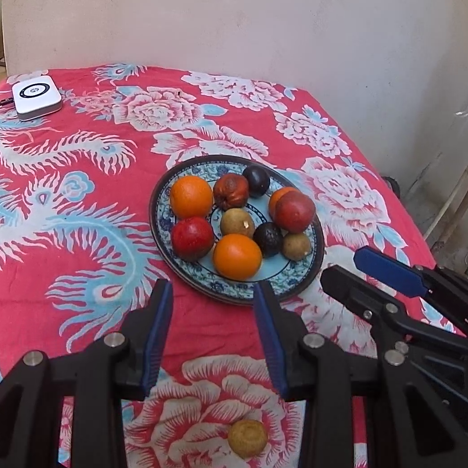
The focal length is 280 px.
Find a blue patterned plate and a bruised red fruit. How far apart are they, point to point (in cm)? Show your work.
Blue patterned plate: at (288, 278), depth ≈ 20.5 cm
Bruised red fruit: at (293, 208), depth ≈ 19.5 cm
Gap in the image plane ≈ 5.4 cm
Depth gap = 20.5 - 19.5 = 1.0 cm
Distance = √(gap in the image plane² + depth gap²) = √(5.4² + 1.0²) = 5.5 cm
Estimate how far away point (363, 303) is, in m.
0.122
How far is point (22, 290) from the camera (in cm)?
15.4
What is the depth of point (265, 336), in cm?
8.9
